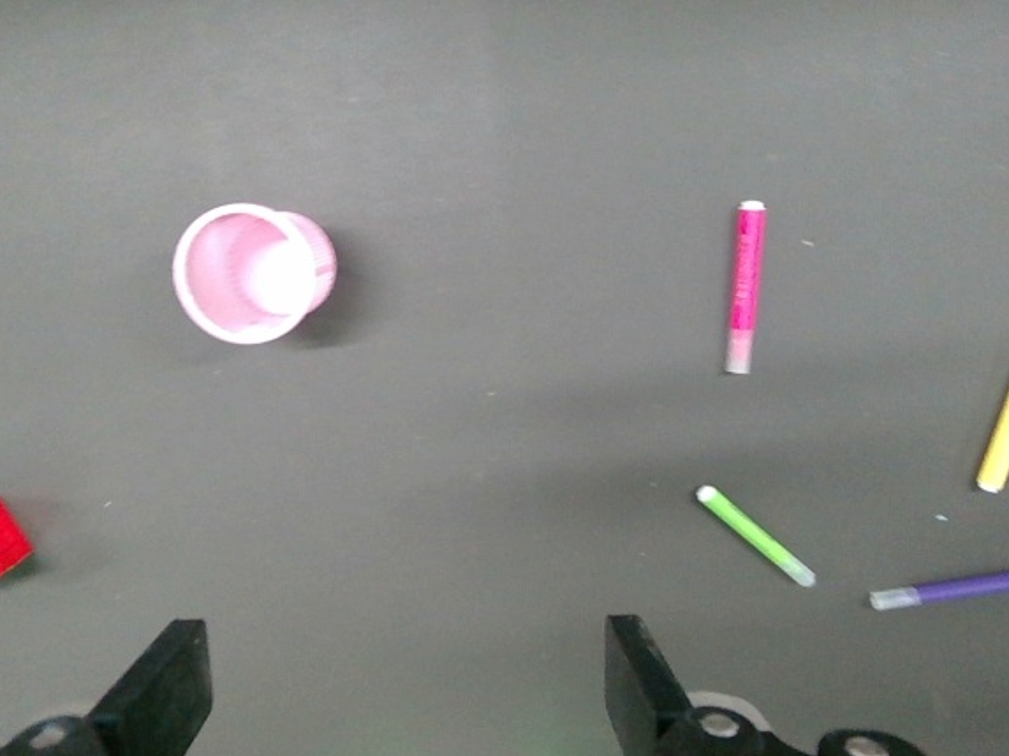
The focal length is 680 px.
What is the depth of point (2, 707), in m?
0.64
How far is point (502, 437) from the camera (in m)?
0.57
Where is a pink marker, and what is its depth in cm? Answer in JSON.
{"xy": [751, 219], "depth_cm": 52.0}
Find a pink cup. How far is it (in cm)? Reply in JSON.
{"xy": [254, 265], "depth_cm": 52.9}
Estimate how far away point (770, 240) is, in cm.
53.1
